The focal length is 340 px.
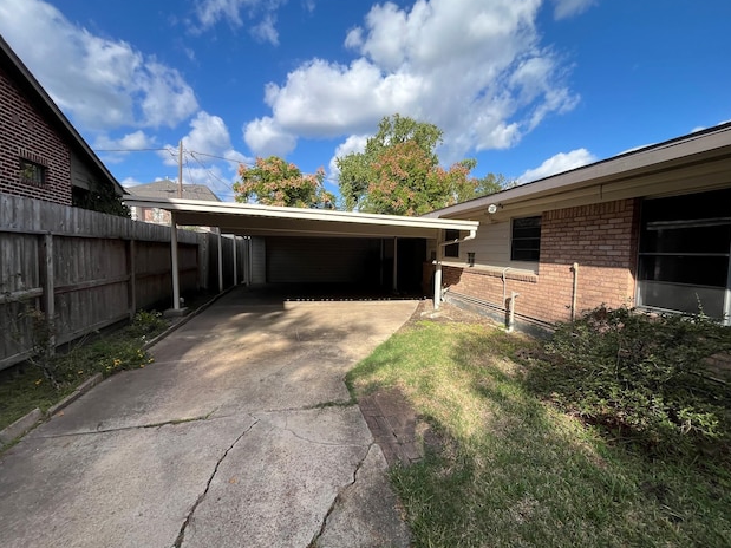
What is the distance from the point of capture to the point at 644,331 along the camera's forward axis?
3074 mm

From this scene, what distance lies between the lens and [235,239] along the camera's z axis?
1505 centimetres

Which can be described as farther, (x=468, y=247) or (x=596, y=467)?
(x=468, y=247)

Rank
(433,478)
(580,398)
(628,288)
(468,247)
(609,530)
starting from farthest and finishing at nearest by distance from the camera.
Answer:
(468,247) → (628,288) → (580,398) → (433,478) → (609,530)

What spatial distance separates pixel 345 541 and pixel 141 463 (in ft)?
5.62

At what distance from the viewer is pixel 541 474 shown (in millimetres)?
2374

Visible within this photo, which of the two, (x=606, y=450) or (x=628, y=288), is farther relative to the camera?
(x=628, y=288)

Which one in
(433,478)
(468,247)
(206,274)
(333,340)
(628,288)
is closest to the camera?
(433,478)

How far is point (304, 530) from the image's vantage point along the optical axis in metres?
1.94

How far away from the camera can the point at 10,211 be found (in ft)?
12.3

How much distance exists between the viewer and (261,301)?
419 inches

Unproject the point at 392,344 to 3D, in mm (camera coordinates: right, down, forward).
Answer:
(461, 1191, 5718)

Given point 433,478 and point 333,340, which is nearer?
point 433,478

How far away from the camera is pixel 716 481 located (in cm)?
227

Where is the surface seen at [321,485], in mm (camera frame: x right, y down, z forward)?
(-300, 1459, 2318)

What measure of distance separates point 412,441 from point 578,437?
1.41 meters

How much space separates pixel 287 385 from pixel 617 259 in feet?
15.4

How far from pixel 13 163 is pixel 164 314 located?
419 cm

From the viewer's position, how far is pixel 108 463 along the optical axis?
2.53 m

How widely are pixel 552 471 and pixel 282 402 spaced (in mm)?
2527

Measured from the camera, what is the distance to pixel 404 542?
73.5 inches

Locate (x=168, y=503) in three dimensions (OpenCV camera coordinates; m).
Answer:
(-1.25, 1.45, 2.13)

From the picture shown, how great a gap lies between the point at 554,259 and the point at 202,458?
5.78 m
